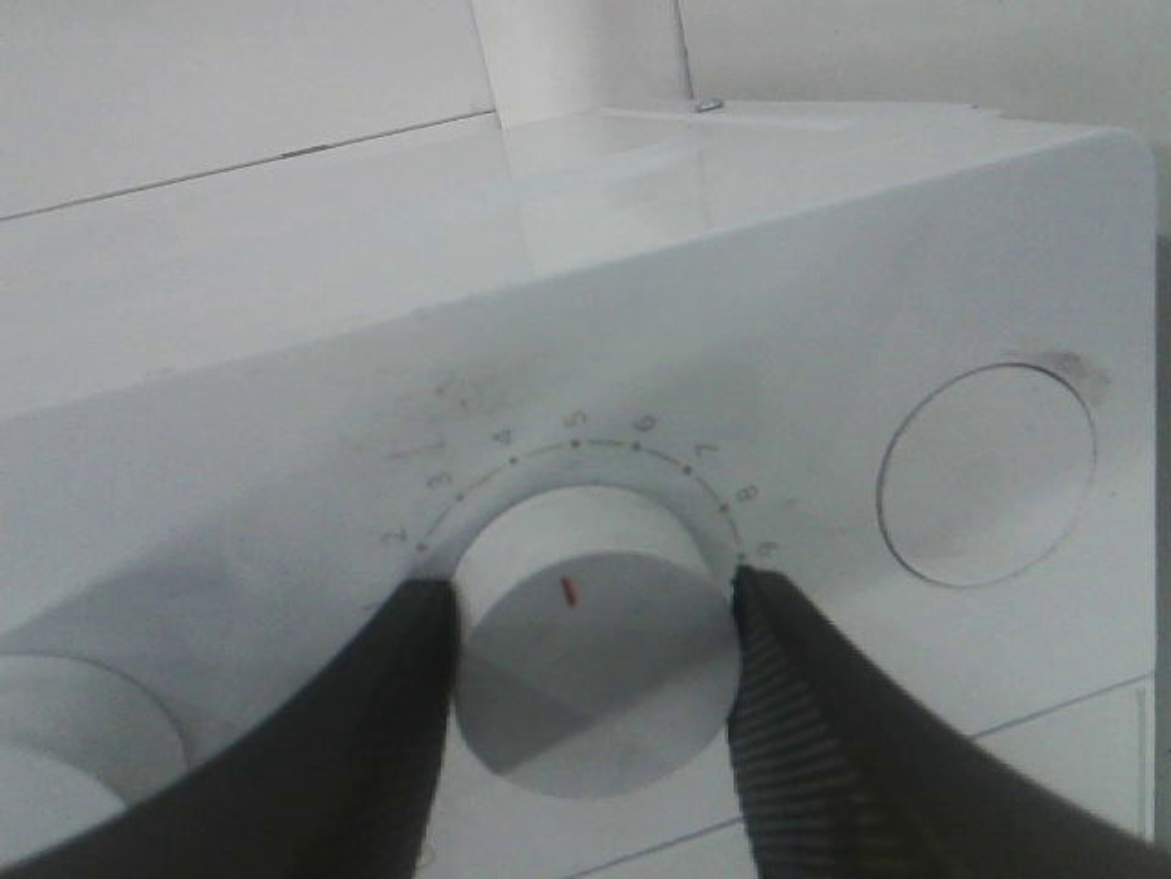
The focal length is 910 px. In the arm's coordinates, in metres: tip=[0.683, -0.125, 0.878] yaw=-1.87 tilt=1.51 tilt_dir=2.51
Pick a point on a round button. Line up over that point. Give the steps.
Round button: at (988, 473)
Going straight down, the gripper lands at: (588, 640)
Gap right in the image: about -0.009 m (measured parallel to the ground, though from here the point appears right of the landing spot)
Gap up in the image: about -0.010 m (measured parallel to the ground, though from here the point appears above the landing spot)
Image right, in the arm's axes = (cos(yaw), sin(yaw)) = (cos(-1.87), sin(-1.87)) = (-0.295, -0.956)
Image up, in the arm's axes = (-sin(yaw), cos(yaw)) = (0.956, -0.295)
Move = gap right * image right + gap up * image up = -0.009 * (-0.295, -0.956) + (-0.010) * (0.956, -0.295) = (-0.007, 0.012) m
New position = tip + move = (0.683, -0.125) + (-0.007, 0.012) = (0.676, -0.113) m
Length of the move = sqrt((-0.007)^2 + 0.012^2) = 0.014 m
Already lined up (within 0.02 m)? 0.014 < 0.02, so yes
